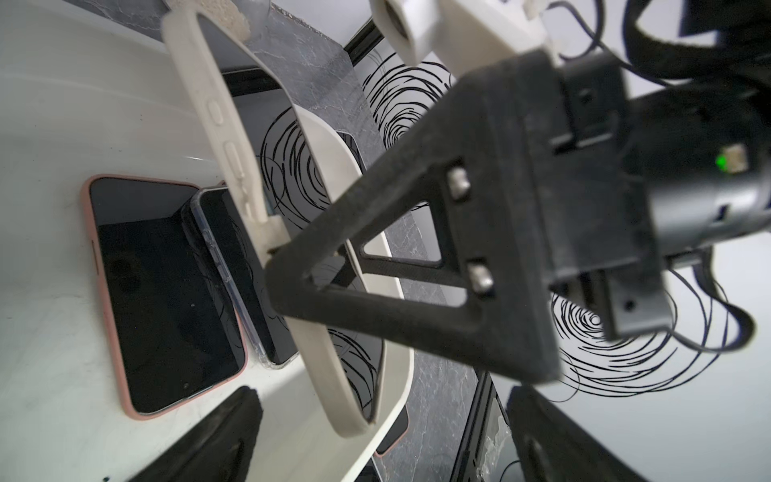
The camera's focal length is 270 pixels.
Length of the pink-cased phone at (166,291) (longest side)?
roughly 5.8 in

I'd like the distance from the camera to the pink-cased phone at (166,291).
roughly 7.3 in

